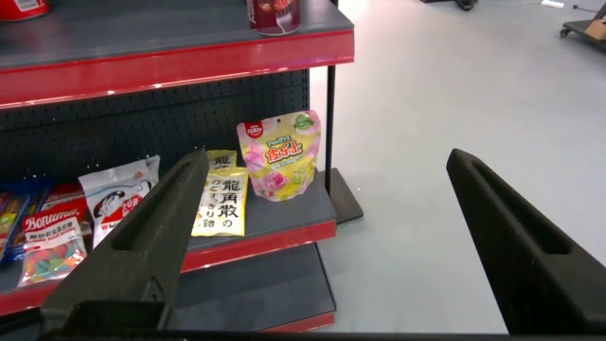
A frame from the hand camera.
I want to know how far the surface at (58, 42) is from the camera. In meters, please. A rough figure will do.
0.37

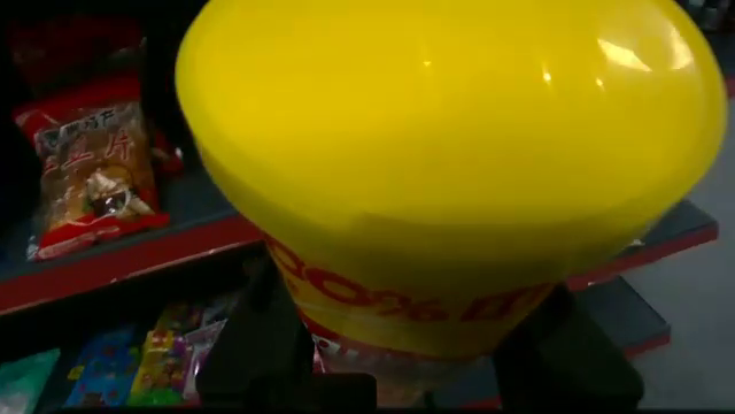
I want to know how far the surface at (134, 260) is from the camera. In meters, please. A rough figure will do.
0.51

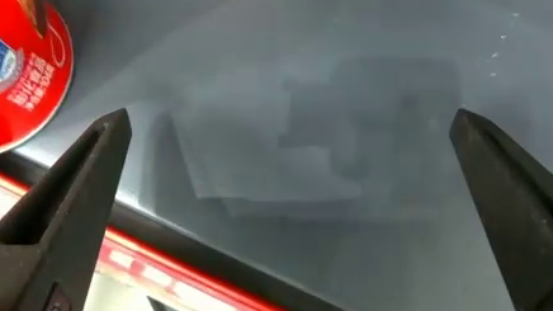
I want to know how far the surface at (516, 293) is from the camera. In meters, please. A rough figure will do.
0.10

